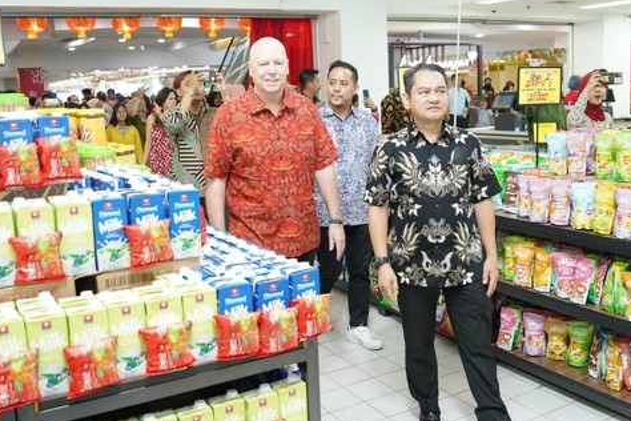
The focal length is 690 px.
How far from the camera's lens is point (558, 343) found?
12.6 ft

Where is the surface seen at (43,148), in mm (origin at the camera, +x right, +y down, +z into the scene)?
(-946, -215, 2396)

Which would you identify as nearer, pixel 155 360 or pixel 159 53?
pixel 155 360

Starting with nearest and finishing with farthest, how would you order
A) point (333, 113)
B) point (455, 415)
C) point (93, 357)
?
point (93, 357)
point (455, 415)
point (333, 113)

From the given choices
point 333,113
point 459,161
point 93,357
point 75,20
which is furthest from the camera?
point 75,20

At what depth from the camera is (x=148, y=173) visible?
2943 mm

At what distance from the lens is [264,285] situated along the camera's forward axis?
2258 mm

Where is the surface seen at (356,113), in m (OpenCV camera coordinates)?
(0.27, -0.65, 4.65)

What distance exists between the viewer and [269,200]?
349 centimetres

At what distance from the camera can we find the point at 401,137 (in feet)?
10.3

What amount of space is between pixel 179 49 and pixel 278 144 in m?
16.5

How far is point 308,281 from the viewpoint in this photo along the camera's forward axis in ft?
7.67

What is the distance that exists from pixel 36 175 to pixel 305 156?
1.44 metres

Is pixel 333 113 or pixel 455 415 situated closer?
pixel 455 415

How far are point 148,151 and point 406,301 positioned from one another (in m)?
2.96

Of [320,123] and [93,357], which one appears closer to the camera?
[93,357]

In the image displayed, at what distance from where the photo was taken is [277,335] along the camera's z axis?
2254 mm

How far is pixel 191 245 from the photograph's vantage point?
243 centimetres

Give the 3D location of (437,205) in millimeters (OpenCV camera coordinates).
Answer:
(539, -20, 3060)

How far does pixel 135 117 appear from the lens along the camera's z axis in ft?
25.1

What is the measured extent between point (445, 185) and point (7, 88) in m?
20.6

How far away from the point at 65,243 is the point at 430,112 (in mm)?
1593

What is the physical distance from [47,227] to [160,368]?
23.1 inches
